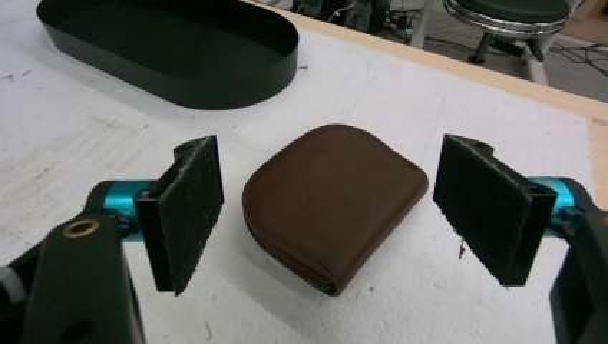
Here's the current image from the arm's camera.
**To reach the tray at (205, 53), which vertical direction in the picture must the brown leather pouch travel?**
up

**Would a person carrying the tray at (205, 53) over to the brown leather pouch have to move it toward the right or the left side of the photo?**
right

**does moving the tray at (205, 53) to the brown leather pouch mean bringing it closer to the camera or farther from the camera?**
closer

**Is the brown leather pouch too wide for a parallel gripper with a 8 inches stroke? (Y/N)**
N

